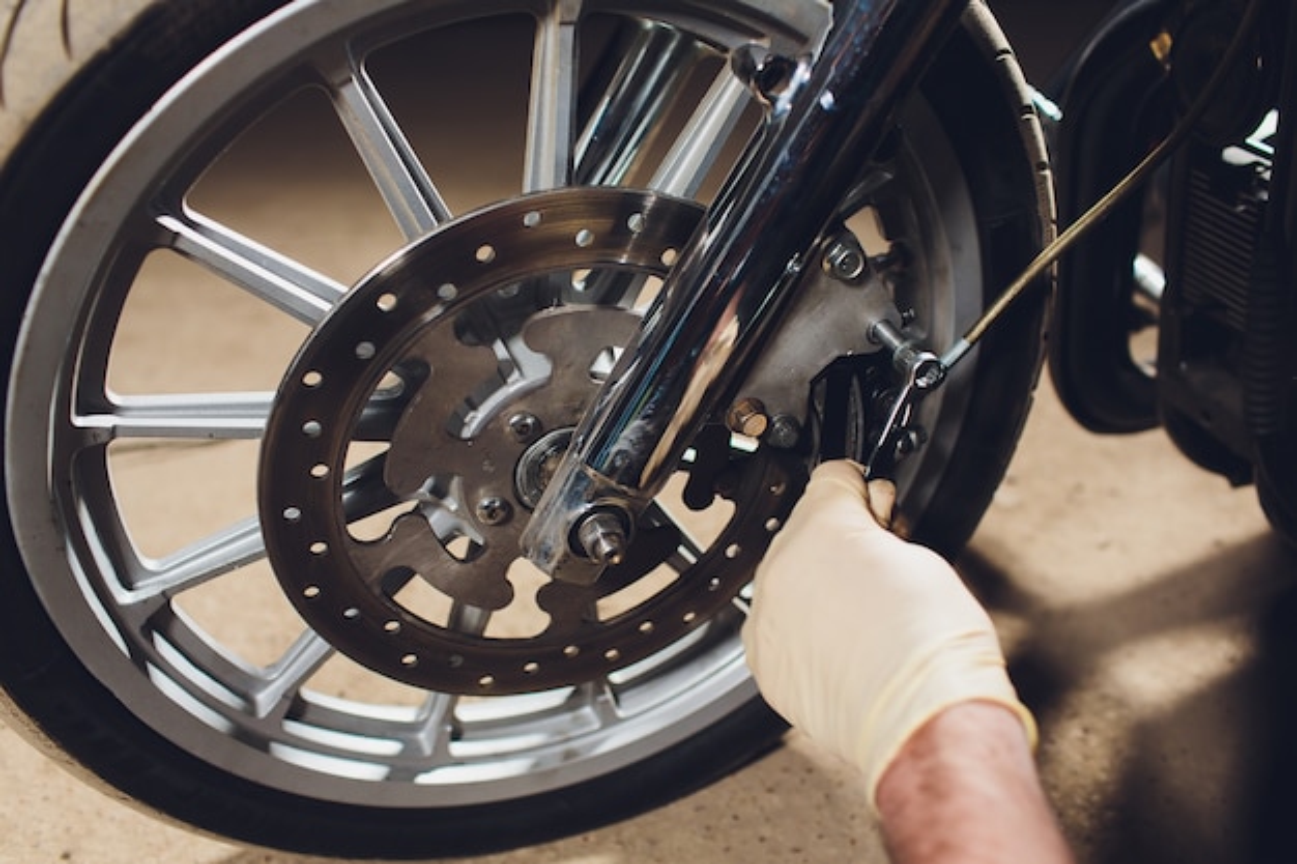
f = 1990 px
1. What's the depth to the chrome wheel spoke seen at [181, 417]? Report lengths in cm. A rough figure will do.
I'd say 108 cm.
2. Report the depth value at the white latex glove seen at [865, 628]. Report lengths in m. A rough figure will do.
Depth: 1.00 m.
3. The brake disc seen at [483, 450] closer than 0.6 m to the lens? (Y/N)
N
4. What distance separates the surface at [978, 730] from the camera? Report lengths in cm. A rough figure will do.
Roughly 92 cm.
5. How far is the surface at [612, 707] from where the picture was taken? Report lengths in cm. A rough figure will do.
I'd say 122 cm.
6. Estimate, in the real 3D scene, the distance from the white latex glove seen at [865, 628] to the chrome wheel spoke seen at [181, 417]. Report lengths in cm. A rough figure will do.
Roughly 39 cm.
